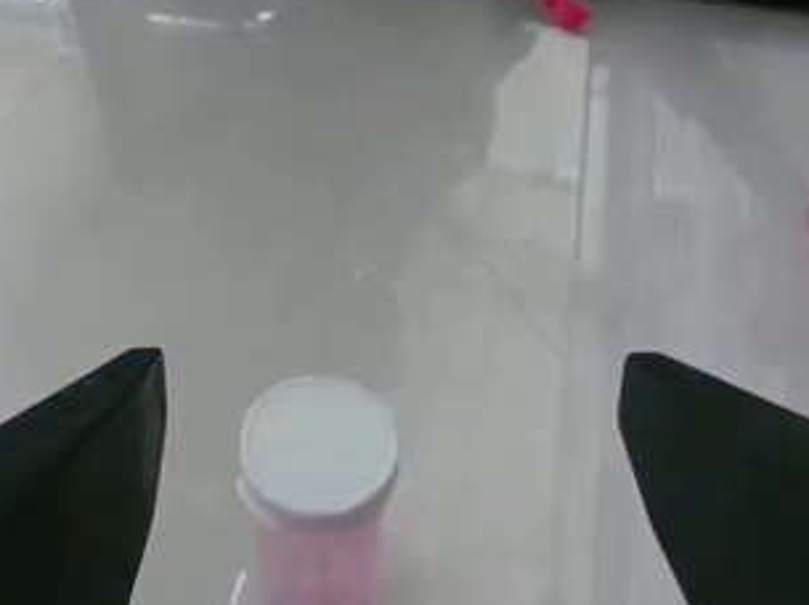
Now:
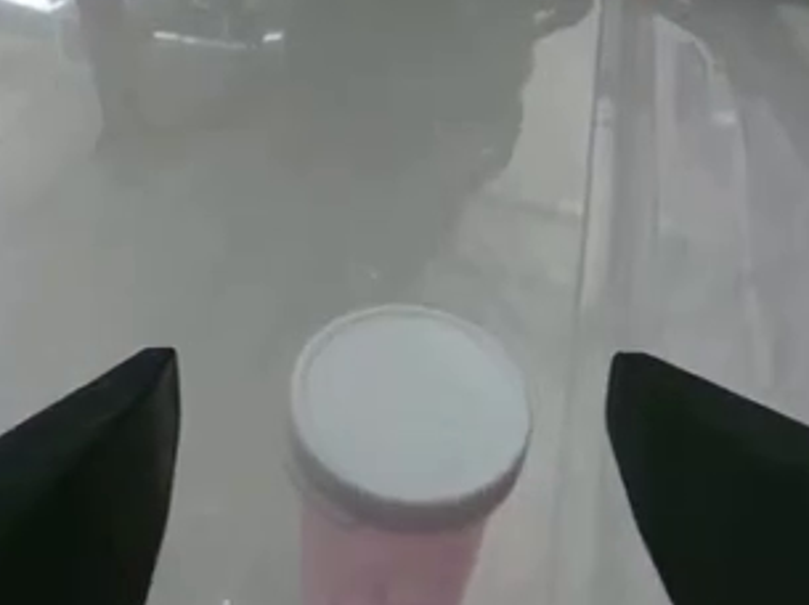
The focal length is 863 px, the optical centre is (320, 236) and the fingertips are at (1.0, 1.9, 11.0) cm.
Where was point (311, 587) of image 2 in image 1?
[267, 569]
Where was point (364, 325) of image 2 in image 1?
[294, 389]
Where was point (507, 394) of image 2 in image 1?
[386, 433]
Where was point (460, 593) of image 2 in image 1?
[371, 567]
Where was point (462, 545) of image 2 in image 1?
[364, 540]
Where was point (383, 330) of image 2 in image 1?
[306, 393]
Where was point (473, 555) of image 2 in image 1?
[372, 543]
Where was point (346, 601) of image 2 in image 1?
[291, 576]
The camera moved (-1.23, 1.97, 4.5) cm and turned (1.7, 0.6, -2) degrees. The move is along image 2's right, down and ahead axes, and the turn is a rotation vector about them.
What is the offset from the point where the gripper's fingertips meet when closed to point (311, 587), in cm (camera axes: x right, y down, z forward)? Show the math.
In image 1: (267, 569)
Lens distortion: small
With the camera's turn undone = (267, 569) rotated by (-1.7, -0.6, 2) degrees = (245, 597)
Disparity in x = 245 − 311 = -66 px
Pixels from centre = 245 − 320 = -75 px
Depth = (focal length × move right − pixels from centre × move ahead) ÷ disparity = (863 × (-1.23) − (-75) × 4.5) ÷ (-66) = (-1061.49 − (-337.5)) ÷ (-66) = -723.99 ÷ (-66) = 11.0 cm
Right of the camera = (x − centre x) × depth ÷ focal length = (311 − 320) × 11.0 ÷ 863 = -0.1 cm
Down from the camera = (y − centre y) × depth ÷ focal length = (587 − 236) × 11.0 ÷ 863 = 4.5 cm
From the fingertips = (right, down, depth) − fingertips = (-0.1, 4.5, 11.0) − (1.0, 1.9, 11.0) = (-1.1, 2.6, 0.0) cm
Between the fingers? no
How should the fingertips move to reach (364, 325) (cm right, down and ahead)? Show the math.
In image 1: (294, 389)
Lens distortion: small
With the camera's turn undone = (294, 389) rotated by (-1.7, -0.6, 2) degrees = (279, 414)
Disparity in y = 414 − 325 = 89 px
Pixels from centre = 414 − 236 = 178 px
Depth = (focal length × move down − pixels from centre × move ahead) ÷ disparity = (863 × 1.97 − 178 × 4.5) ÷ 89 = (1700.11 − 801) ÷ 89 = 899.11 ÷ 89 = 10.1 cm
Right of the camera = (x − centre x) × depth ÷ focal length = (364 − 320) × 10.1 ÷ 863 = 0.5 cm
Down from the camera = (y − centre y) × depth ÷ focal length = (325 − 236) × 10.1 ÷ 863 = 1.0 cm
From the fingertips = (right, down, depth) − fingertips = (0.5, 1.0, 10.1) − (1.0, 1.9, 11.0) = (-0.5, -0.9, -0.9) cm
Between the fingers? maybe
